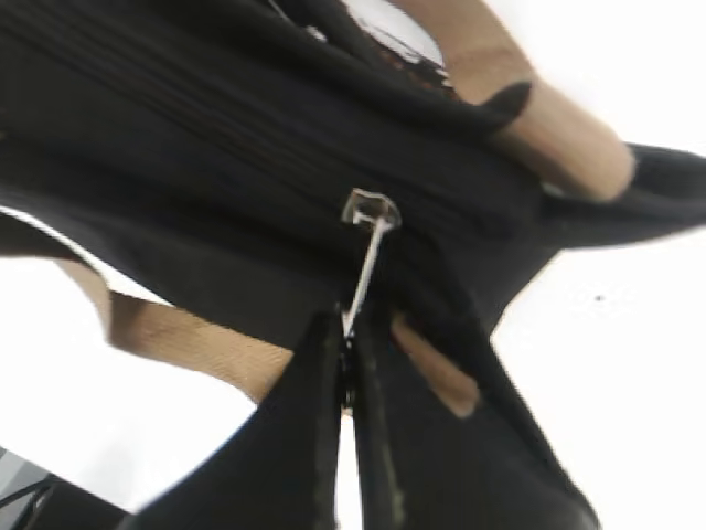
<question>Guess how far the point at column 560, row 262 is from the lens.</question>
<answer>28.4 cm</answer>
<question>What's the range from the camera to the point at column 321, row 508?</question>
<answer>5.7 cm</answer>
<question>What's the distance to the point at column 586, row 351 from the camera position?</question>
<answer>29.0 cm</answer>
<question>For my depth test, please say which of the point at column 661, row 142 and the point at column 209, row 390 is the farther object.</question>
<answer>The point at column 209, row 390</answer>
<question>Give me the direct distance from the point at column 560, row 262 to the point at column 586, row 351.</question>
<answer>5.1 cm</answer>
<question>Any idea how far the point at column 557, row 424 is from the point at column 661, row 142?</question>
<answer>15.6 cm</answer>
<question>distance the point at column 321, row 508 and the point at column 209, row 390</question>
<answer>27.2 cm</answer>
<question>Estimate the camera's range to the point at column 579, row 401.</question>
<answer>29.5 cm</answer>
